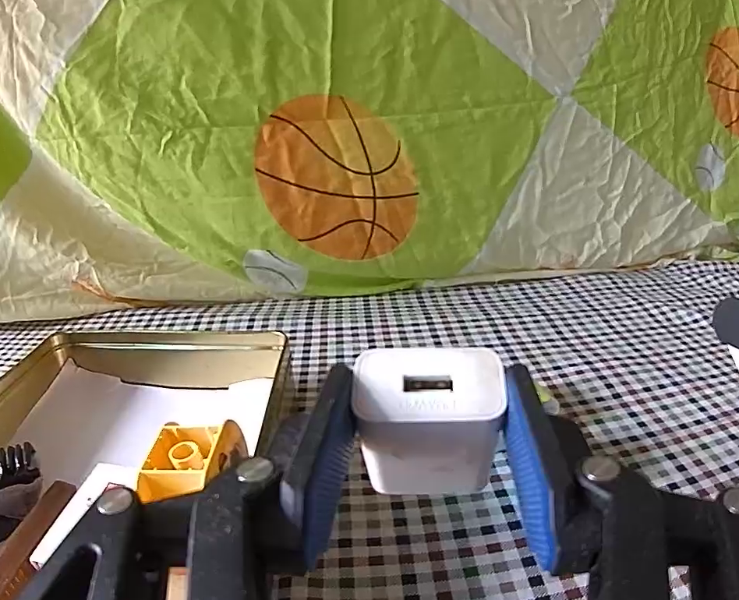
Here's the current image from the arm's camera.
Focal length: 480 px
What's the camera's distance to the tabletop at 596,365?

34.1 cm.

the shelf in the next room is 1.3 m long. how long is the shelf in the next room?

1.3 m

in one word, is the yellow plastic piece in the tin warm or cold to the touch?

unknown

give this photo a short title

gripper holding a white charger

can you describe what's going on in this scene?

a gripper with blue pads is holding a white usb charger above a checked cloth. to the left there's an open gold tin with a yellow plastic piece and other bits in it. behind everything hangs a green and cream fabric printed with basketballs.

